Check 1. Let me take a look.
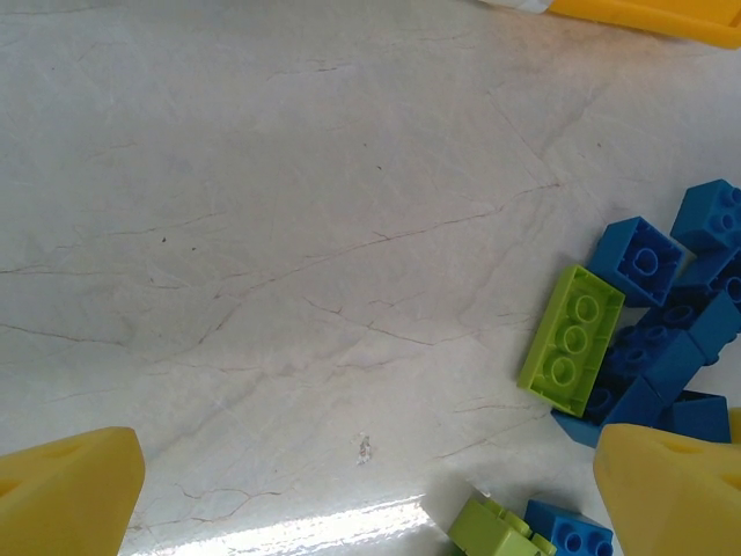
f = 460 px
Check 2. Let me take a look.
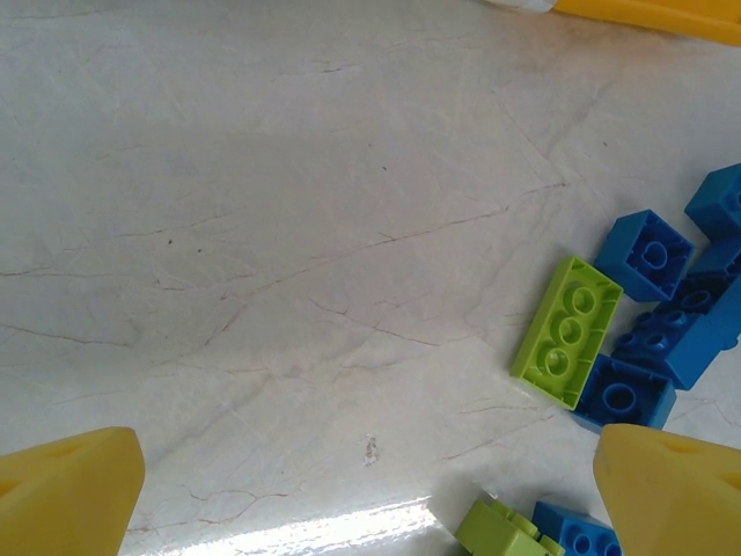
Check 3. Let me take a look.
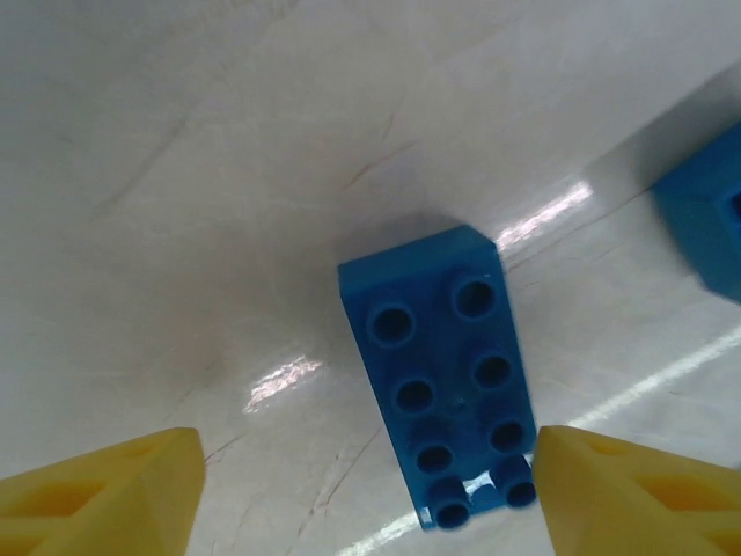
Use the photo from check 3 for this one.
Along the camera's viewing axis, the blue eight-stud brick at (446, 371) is 91 mm out.
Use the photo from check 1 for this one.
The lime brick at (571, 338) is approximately 33 mm in width.
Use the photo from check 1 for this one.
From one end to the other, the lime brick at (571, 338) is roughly 63 mm.
